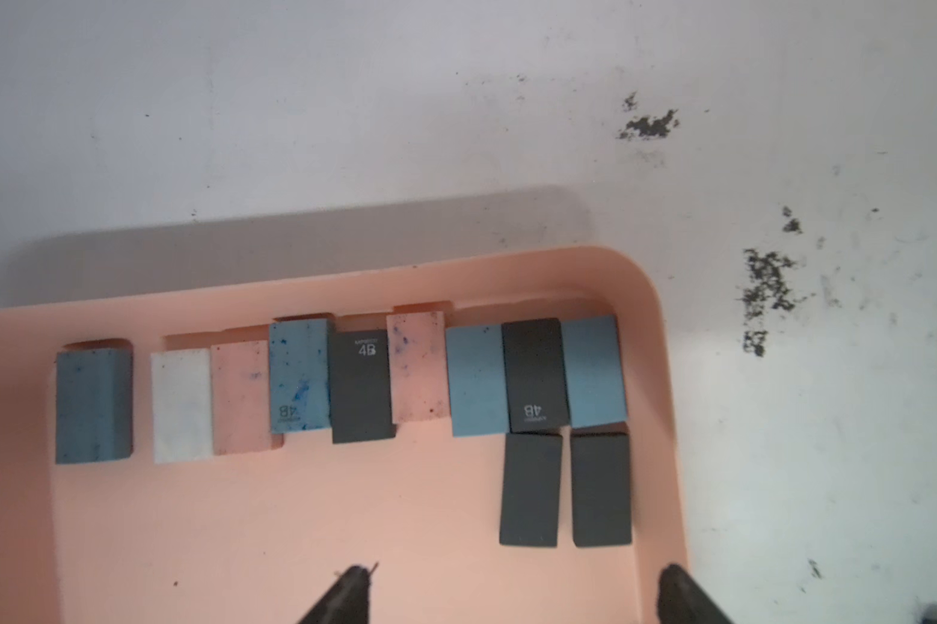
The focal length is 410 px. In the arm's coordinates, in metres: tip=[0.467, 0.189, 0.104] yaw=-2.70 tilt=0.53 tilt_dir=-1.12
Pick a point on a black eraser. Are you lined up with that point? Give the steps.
Black eraser: at (532, 339)
Spot straight below the gripper: (518, 497)
Error right in the picture ~ 0.005 m
Error up in the picture ~ 0.063 m
Picture right, in the arm's axes = (cos(yaw), sin(yaw)) = (cos(-2.70), sin(-2.70)) = (-0.904, -0.427)
Picture up, in the arm's axes = (-sin(yaw), cos(yaw)) = (0.427, -0.904)
Move = error right * picture right + error up * picture up = 0.005 * (-0.904, -0.427) + 0.063 * (0.427, -0.904) = (0.022, -0.059) m
New position = tip + move = (0.467, 0.189) + (0.022, -0.059) = (0.489, 0.130) m
Length of the move = sqrt(0.022**2 + (-0.059)**2) = 0.063 m
Lined up (within 0.02 m)? 0.063 >= 0.02, so no
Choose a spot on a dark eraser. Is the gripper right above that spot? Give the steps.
Dark eraser: at (532, 467)
Spot straight below the gripper: (518, 497)
Error right in the picture ~ 0.006 m
Error up in the picture ~ 0.012 m
Picture right, in the arm's axes = (cos(yaw), sin(yaw)) = (cos(-2.70), sin(-2.70)) = (-0.904, -0.427)
Picture up, in the arm's axes = (-sin(yaw), cos(yaw)) = (0.427, -0.904)
Move = error right * picture right + error up * picture up = 0.006 * (-0.904, -0.427) + 0.012 * (0.427, -0.904) = (0.000, -0.013) m
New position = tip + move = (0.467, 0.189) + (0.000, -0.013) = (0.467, 0.176) m
Length of the move = sqrt(0.000**2 + (-0.013)**2) = 0.013 m
Lined up (within 0.02 m)? 0.013 < 0.02, so yes
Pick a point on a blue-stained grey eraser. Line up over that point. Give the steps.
Blue-stained grey eraser: at (95, 374)
Spot straight below the gripper: (518, 497)
Error right in the picture ~ -0.177 m
Error up in the picture ~ 0.046 m
Picture right, in the arm's axes = (cos(yaw), sin(yaw)) = (cos(-2.70), sin(-2.70)) = (-0.904, -0.427)
Picture up, in the arm's axes = (-sin(yaw), cos(yaw)) = (0.427, -0.904)
Move = error right * picture right + error up * picture up = -0.177 * (-0.904, -0.427) + 0.046 * (0.427, -0.904) = (0.180, 0.034) m
New position = tip + move = (0.467, 0.189) + (0.180, 0.034) = (0.647, 0.223) m
Length of the move = sqrt(0.180**2 + 0.034**2) = 0.183 m
Already lined up (within 0.02 m)? 0.183 >= 0.02, so no
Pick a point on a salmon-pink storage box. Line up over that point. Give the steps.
Salmon-pink storage box: at (135, 575)
Spot straight below the gripper: (518, 497)
Error right in the picture ~ -0.167 m
Error up in the picture ~ -0.035 m
Picture right, in the arm's axes = (cos(yaw), sin(yaw)) = (cos(-2.70), sin(-2.70)) = (-0.904, -0.427)
Picture up, in the arm's axes = (-sin(yaw), cos(yaw)) = (0.427, -0.904)
Move = error right * picture right + error up * picture up = -0.167 * (-0.904, -0.427) + (-0.035) * (0.427, -0.904) = (0.136, 0.103) m
New position = tip + move = (0.467, 0.189) + (0.136, 0.103) = (0.603, 0.292) m
Length of the move = sqrt(0.136**2 + 0.103**2) = 0.171 m
Already lined up (within 0.02 m)? 0.171 >= 0.02, so no
